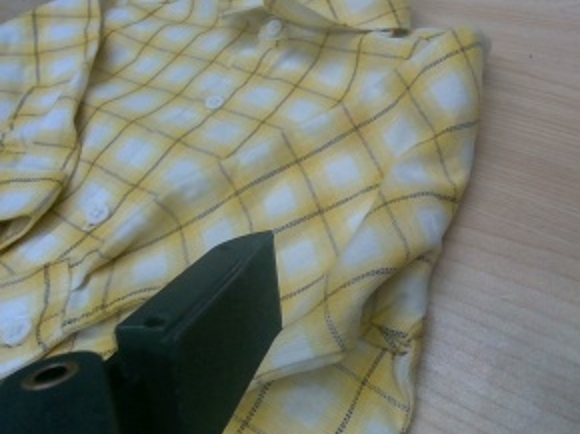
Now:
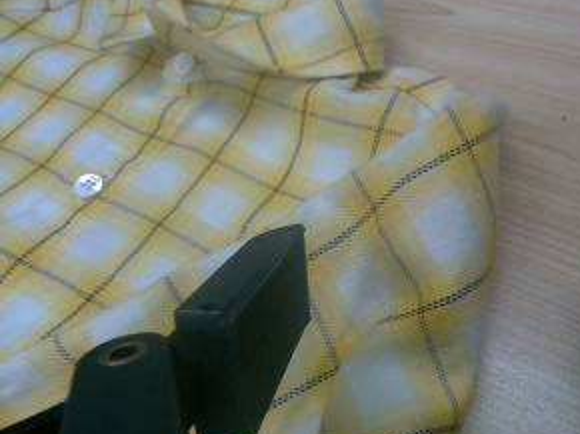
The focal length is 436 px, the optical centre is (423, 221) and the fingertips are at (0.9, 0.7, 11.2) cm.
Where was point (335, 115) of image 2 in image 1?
[379, 51]
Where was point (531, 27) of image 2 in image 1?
[511, 2]
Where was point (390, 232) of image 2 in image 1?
[417, 99]
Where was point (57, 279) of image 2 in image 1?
[201, 150]
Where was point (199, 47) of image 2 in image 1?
[292, 10]
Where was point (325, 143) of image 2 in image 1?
[372, 70]
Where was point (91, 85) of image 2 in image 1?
[205, 46]
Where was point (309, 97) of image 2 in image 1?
[362, 41]
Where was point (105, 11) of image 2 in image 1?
out of view
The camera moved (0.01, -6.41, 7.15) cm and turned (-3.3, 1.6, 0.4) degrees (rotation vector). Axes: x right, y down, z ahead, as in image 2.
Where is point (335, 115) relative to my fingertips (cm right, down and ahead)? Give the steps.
In image 1: (379, 51)
Lens distortion: small
Corrected for the turn = (379, 51) rotated by (3.3, -1.6, -0.4) degrees = (364, 21)
Disparity in y = 21 − 115 = -94 px
Pixels from centre = 21 − 221 = -200 px
Depth = (focal length × move down − pixels from centre × move ahead) ÷ disparity = (436 × (-6.41) − (-200) × 7.15) ÷ (-94) = (-2794.76 − (-1430)) ÷ (-94) = -1364.76 ÷ (-94) = 14.5 cm
Right of the camera = (x − centre x) × depth ÷ focal length = (335 − 423) × 14.5 ÷ 436 = -2.9 cm
Down from the camera = (y − centre y) × depth ÷ focal length = (115 − 221) × 14.5 ÷ 436 = -3.5 cm
Offset = (right, down, depth) − fingertips = (-2.9, -3.5, 14.5) − (0.9, 0.7, 11.2) = (-3.8, -4.2, 3.3) cm
If I closed now, would that point be between the fingertips? no
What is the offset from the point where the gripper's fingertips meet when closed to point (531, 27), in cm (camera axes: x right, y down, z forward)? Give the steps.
In image 1: (511, 2)
Lens distortion: small
Corrected for the turn = (511, 2) rotated by (3.3, -1.6, -0.4) degrees = (499, -30)
Disparity in y = -30 − 27 = -57 px
Pixels from centre = -30 − 221 = -251 px
Depth = (focal length × move down − pixels from centre × move ahead) ÷ disparity = (436 × (-6.41) − (-251) × 7.15) ÷ (-57) = (-2794.76 − (-1794.65)) ÷ (-57) = -1000.11 ÷ (-57) = 17.5 cm
Right of the camera = (x − centre x) × depth ÷ focal length = (531 − 423) × 17.5 ÷ 436 = 4.3 cm
Down from the camera = (y − centre y) × depth ÷ focal length = (27 − 221) × 17.5 ÷ 436 = -7.8 cm
Offset = (right, down, depth) − fingertips = (4.3, -7.8, 17.5) − (0.9, 0.7, 11.2) = (3.4, -8.5, 6.3) cm
If I closed now, would that point be between the fingertips? no
